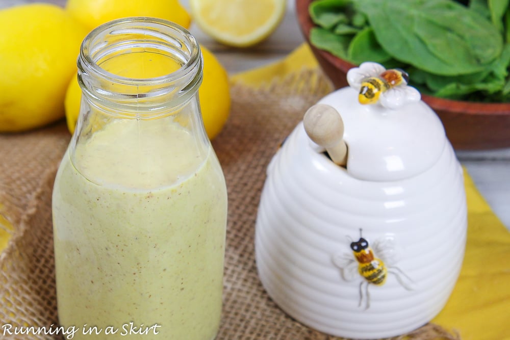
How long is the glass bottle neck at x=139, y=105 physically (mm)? It comes to about 61 mm.
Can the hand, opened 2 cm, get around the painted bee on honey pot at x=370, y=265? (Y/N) N
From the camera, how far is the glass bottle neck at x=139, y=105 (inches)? About 11.8 in from the camera.
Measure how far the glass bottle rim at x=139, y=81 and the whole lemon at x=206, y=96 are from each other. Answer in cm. It comes to 15.3 cm.
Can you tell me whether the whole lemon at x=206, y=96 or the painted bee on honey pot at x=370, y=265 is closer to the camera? The painted bee on honey pot is nearer the lens.
